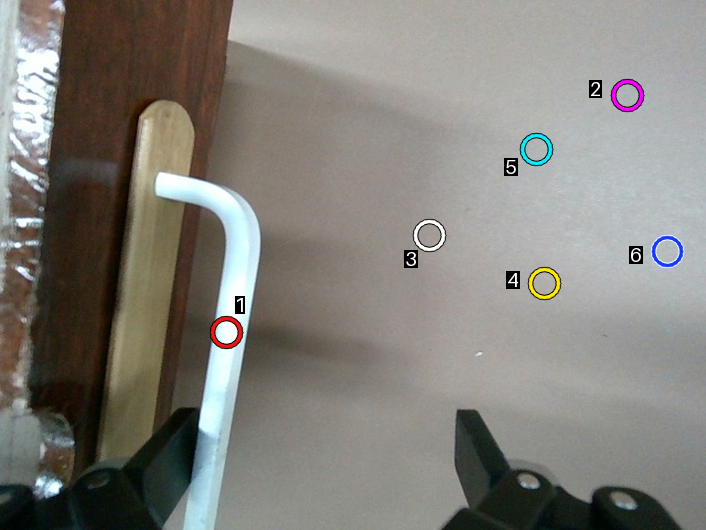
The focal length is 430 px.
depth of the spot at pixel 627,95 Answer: ~24.7 centimeters
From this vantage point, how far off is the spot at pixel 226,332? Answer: ~12.8 centimeters
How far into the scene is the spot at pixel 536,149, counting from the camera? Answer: ~25.5 centimeters
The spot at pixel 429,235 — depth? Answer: ~26.6 centimeters
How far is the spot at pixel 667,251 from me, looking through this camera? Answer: ~25.2 centimeters
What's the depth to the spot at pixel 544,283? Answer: ~26.1 centimeters
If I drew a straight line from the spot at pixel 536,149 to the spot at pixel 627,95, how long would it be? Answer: ~5.8 centimeters
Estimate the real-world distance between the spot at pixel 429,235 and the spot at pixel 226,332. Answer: ~16.7 centimeters
